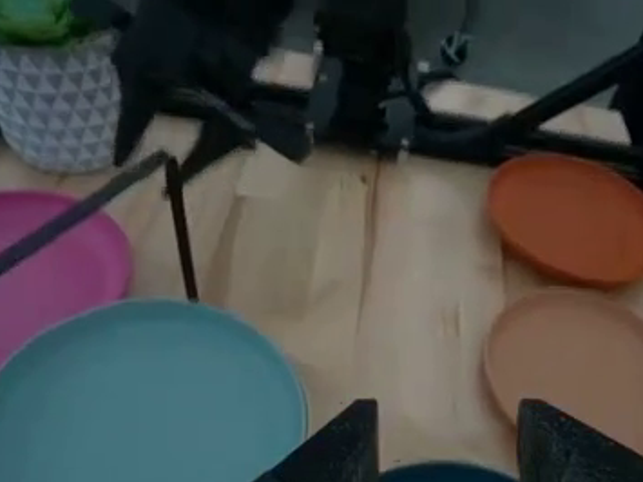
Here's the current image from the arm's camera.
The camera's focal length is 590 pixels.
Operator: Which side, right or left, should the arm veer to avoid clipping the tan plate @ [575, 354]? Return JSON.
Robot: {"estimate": "left"}
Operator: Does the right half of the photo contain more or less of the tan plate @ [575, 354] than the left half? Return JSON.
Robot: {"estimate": "more"}
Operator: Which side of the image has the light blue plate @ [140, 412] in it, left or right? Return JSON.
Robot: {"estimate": "left"}
